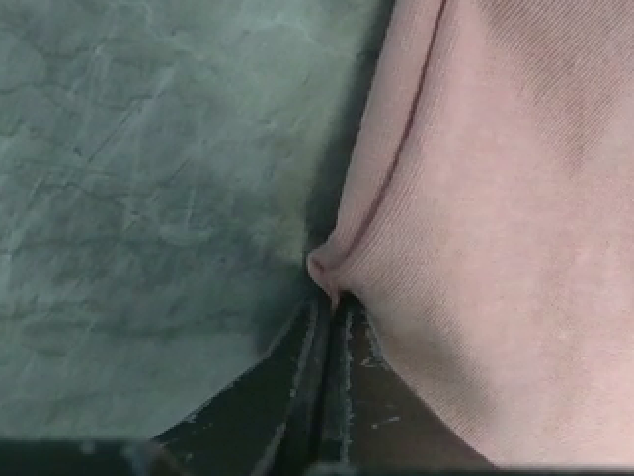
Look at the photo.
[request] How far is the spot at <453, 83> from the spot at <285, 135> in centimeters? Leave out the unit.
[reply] 3.0
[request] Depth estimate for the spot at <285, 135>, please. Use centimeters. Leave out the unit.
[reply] 13.1
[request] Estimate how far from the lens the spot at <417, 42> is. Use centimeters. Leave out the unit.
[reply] 12.7
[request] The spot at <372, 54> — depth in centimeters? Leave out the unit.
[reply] 13.1
